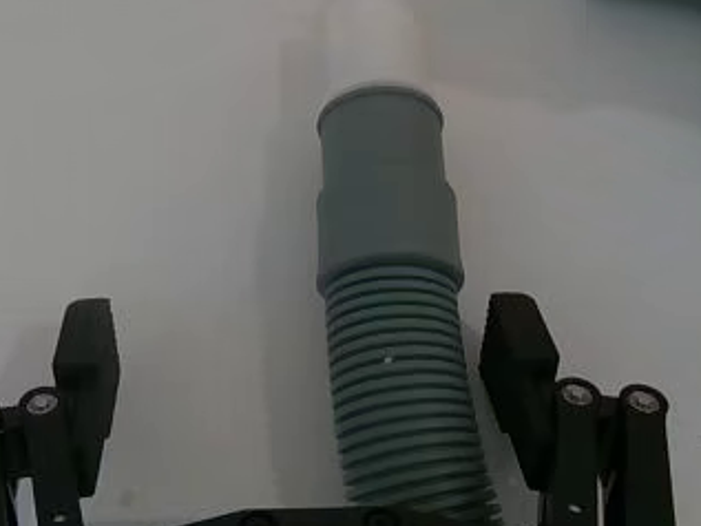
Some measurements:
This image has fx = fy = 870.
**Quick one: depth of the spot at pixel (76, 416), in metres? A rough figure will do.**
0.14 meters

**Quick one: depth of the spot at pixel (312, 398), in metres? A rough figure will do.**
0.17 meters

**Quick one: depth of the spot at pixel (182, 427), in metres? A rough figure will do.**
0.17 meters

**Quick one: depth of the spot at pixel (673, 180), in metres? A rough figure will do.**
0.20 meters

